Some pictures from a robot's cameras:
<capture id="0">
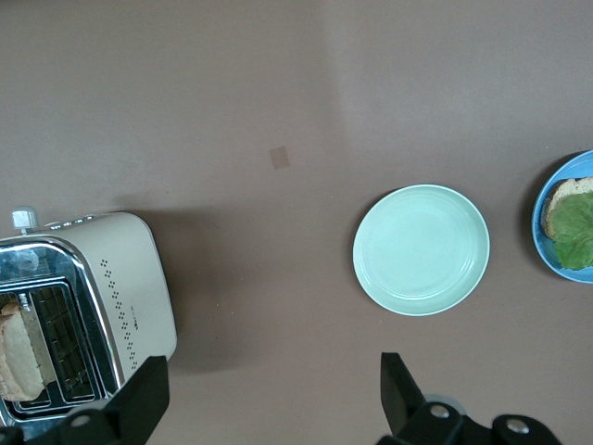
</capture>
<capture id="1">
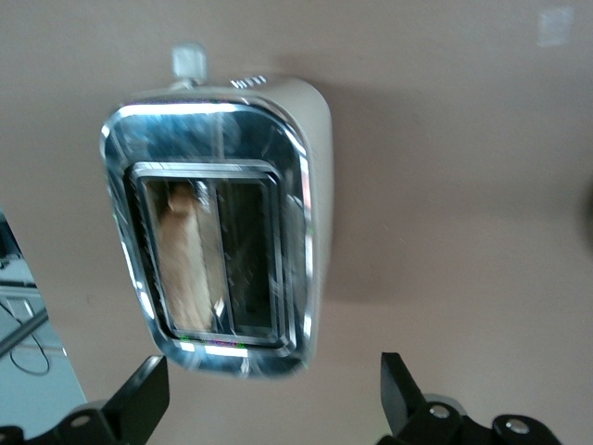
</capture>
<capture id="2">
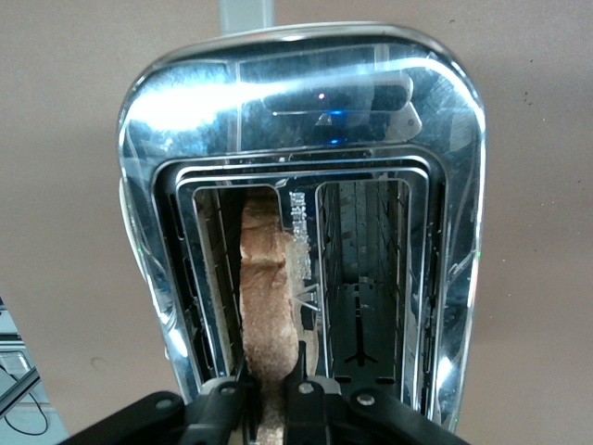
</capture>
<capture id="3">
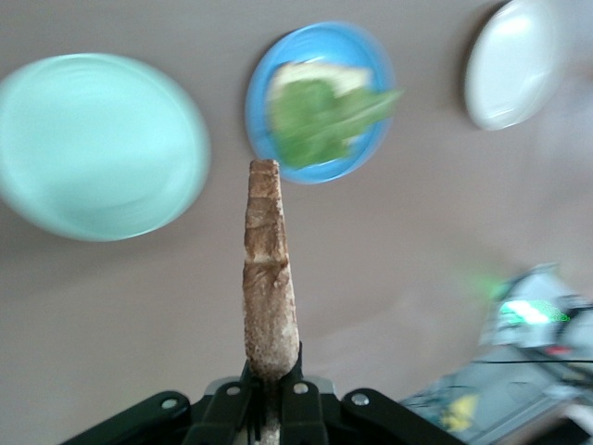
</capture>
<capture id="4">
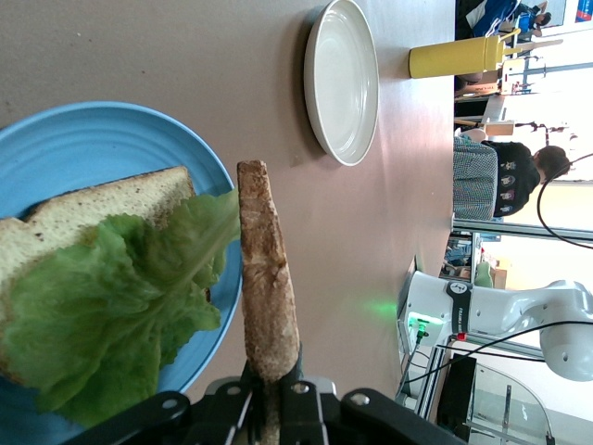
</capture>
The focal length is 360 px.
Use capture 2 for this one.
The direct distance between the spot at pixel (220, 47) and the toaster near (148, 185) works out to 0.062 m.
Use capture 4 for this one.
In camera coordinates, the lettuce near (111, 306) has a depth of 0.195 m.
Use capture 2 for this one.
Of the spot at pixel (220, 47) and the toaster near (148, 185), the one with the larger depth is the toaster near (148, 185).
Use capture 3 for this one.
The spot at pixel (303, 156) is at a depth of 0.482 m.
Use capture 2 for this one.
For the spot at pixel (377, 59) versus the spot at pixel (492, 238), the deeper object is the spot at pixel (492, 238).
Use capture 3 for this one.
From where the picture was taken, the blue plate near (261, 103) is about 0.442 m away.
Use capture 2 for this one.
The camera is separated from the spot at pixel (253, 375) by 0.131 m.
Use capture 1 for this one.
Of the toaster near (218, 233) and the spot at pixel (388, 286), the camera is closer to the toaster near (218, 233).
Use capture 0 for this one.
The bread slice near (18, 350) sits 0.371 m from the camera.
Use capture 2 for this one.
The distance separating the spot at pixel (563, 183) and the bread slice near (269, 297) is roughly 0.303 m.
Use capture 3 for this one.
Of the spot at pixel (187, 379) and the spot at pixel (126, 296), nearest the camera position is the spot at pixel (126, 296).
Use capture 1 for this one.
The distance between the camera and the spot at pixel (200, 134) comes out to 0.229 m.
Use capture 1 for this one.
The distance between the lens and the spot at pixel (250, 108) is 0.220 m.
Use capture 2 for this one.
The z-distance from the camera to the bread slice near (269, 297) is 0.129 m.
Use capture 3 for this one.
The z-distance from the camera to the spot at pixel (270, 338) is 0.127 m.
